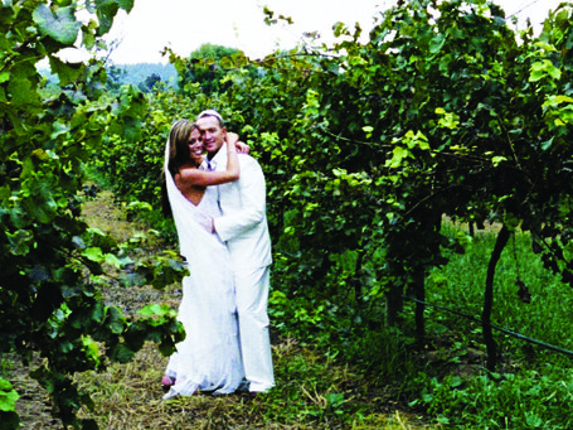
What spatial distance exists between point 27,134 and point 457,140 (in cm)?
305

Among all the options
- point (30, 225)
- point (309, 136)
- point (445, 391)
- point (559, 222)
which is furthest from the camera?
point (309, 136)

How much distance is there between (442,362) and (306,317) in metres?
0.85

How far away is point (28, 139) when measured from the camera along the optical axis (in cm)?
218

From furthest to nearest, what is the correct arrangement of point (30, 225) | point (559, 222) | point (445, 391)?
1. point (445, 391)
2. point (559, 222)
3. point (30, 225)

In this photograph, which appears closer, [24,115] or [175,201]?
[24,115]

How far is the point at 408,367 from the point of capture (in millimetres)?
5378

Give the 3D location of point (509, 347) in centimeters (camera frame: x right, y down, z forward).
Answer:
(129, 77, 576)

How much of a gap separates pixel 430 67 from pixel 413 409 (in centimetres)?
177

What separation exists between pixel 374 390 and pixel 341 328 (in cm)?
72

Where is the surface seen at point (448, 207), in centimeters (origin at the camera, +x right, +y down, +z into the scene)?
(85, -4, 520)

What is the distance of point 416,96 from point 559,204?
1226 millimetres

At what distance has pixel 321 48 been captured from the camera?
6513 mm

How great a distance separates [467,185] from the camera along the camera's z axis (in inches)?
190

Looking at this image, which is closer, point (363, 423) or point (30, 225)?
point (30, 225)

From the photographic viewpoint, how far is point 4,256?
2.02 metres

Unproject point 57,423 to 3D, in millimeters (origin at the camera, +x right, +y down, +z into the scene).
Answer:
(-1120, 1014, 4695)

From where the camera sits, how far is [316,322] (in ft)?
19.4

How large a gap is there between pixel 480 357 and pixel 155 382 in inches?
74.7

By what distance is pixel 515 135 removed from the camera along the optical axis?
14.2 feet

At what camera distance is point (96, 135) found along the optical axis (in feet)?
7.47

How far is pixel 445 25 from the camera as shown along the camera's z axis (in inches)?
197

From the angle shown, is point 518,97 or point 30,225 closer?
point 30,225
